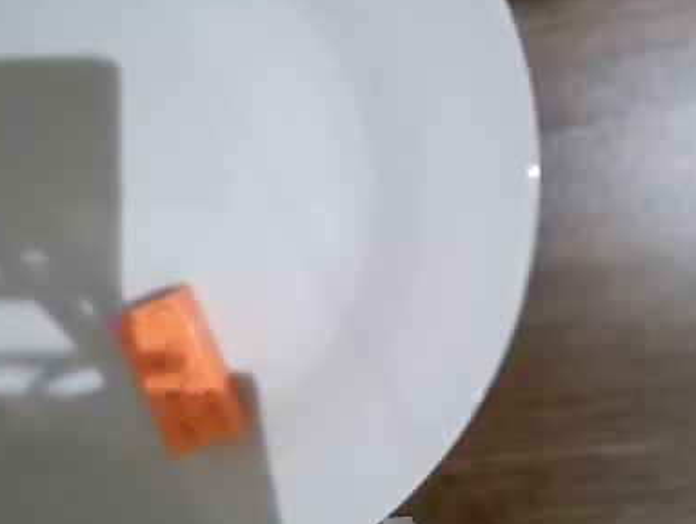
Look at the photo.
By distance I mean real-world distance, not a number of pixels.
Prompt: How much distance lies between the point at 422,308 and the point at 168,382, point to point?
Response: About 2.4 inches.

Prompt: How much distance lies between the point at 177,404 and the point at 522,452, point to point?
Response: About 3.2 inches.

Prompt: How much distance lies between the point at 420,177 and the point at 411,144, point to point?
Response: About 0.3 inches.

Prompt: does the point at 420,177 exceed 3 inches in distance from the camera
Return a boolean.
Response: True

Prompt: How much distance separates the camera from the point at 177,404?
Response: About 5.5 inches.

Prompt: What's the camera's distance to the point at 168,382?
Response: About 5.5 inches.

